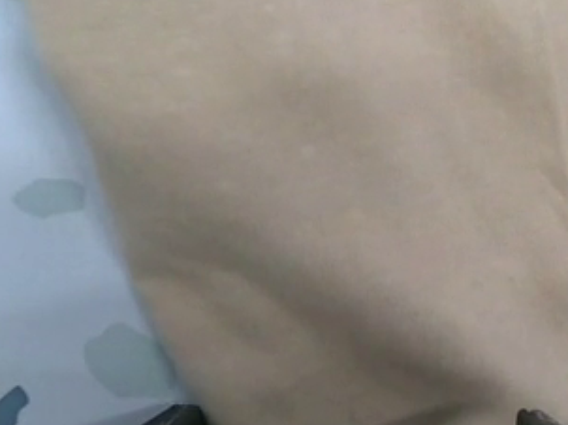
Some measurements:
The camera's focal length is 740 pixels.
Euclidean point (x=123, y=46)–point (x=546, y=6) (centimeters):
8.7
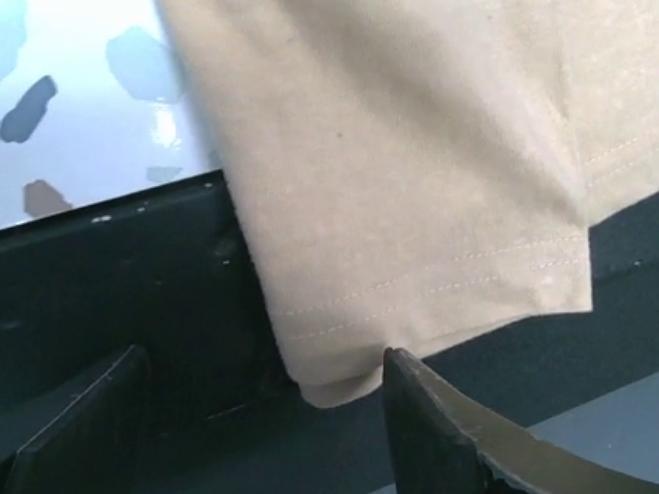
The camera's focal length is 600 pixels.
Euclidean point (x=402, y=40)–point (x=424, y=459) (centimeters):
9.4
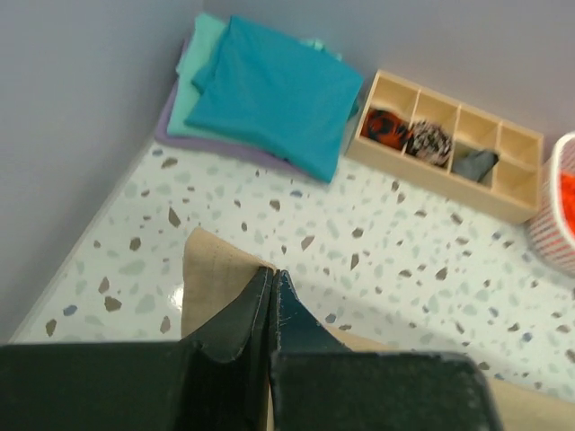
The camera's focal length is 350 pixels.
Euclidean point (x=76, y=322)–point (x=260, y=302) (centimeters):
42.1
